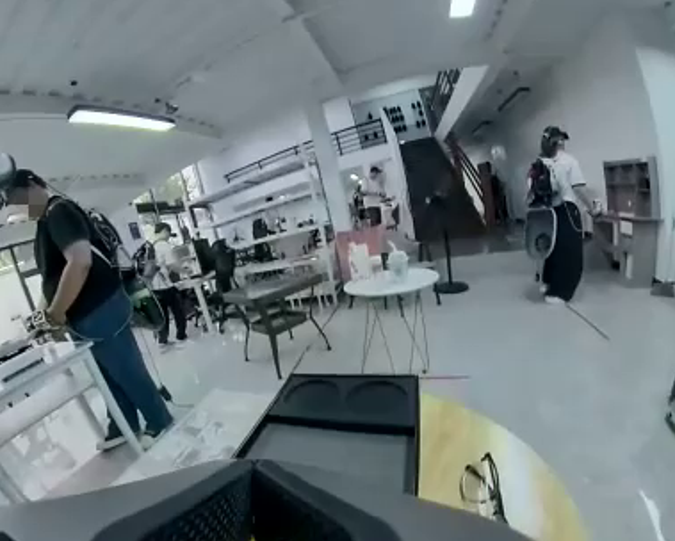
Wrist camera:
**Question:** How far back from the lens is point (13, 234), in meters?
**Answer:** 3.173 m

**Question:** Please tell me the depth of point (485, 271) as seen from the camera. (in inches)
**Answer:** 147.2 in

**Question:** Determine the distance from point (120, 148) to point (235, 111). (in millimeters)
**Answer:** 1849 mm

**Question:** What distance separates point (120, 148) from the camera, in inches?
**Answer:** 126.7 in

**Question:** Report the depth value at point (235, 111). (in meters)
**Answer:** 3.706 m

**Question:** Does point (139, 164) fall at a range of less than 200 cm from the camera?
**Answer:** no

